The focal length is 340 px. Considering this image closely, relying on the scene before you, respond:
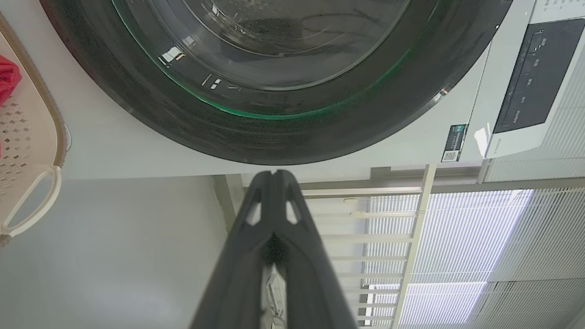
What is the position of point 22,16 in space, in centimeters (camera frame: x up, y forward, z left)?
(18.4, 37.8, 33.6)

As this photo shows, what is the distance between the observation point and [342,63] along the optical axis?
1.343 ft

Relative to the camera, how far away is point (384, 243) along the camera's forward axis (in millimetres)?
1979

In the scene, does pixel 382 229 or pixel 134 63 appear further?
pixel 382 229

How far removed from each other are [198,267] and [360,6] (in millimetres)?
1328

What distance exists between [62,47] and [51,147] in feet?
0.487

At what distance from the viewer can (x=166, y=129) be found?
428mm

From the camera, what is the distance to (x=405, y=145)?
1.678ft

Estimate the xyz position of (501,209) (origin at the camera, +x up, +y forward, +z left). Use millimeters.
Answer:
(-219, 1670, -1025)

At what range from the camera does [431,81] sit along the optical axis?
0.387 meters

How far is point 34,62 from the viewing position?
0.417 metres

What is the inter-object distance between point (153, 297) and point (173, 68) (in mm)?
883

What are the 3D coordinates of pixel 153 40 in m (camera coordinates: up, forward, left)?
(0.148, 0.379, 0.165)

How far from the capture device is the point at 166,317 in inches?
44.02

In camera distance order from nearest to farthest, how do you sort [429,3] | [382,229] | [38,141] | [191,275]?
[429,3] < [38,141] < [191,275] < [382,229]

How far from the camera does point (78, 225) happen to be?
0.720m

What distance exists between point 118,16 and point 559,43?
548mm

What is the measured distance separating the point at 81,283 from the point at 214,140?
55.1 cm

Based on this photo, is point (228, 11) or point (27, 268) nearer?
point (228, 11)

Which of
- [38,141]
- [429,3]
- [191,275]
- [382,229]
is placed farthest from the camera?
[382,229]

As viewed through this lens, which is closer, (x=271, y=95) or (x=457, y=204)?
(x=271, y=95)

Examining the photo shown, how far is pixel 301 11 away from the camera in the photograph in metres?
0.402

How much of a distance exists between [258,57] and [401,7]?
0.181 metres
